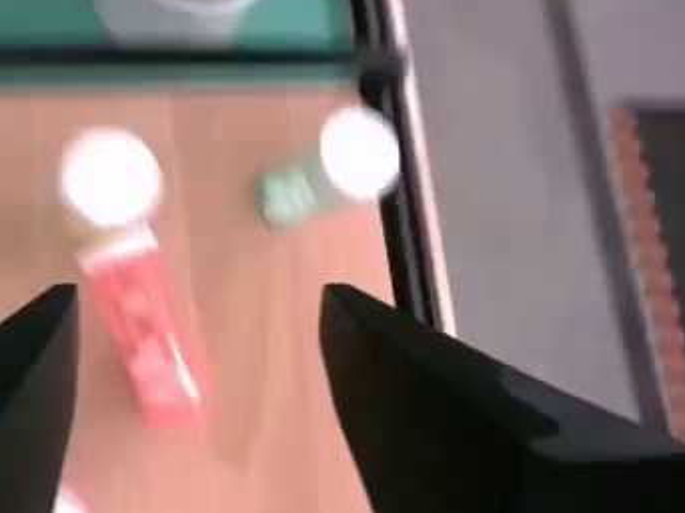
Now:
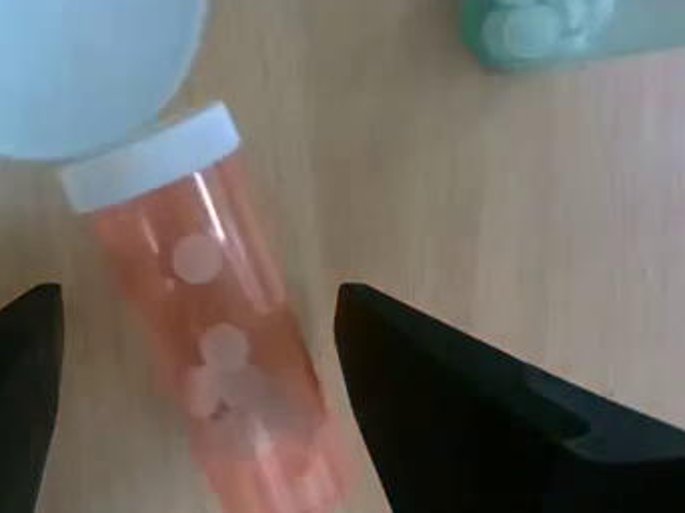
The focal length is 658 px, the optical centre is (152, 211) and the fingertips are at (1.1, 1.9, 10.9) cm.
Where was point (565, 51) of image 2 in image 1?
[296, 217]
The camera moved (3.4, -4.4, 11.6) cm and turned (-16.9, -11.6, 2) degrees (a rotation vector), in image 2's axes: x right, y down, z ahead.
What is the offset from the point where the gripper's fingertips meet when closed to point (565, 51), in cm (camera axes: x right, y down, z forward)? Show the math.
Match in image 1: (296, 217)
Lens distortion: small
Corrected for the turn = (296, 217) rotated by (16.9, 11.6, -2) degrees = (452, 2)
Shift in x = 452 - 565 = -113 px
Pixels from centre = 452 - 152 = 300 px
Depth = (focal length * move right - pixels from centre * move ahead) / shift = (658 * 3.4 - 300 * 11.6) / (-113) = (2237.2 - 3480) / (-113) = -1242.8 / (-113) = 11.0 cm
Right of the camera = (x - centre x) * depth / focal length = (565 - 152) * 11.0 / 658 = 6.9 cm
Down from the camera = (y - centre y) * depth / focal length = (51 - 211) * 11.0 / 658 = -2.7 cm
From the fingertips = (right, down, depth) - fingertips = (6.9, -2.7, 11.0) - (1.1, 1.9, 10.9) = (5.8, -4.6, 0.1) cm
Would the fingertips close on that exact spot? no
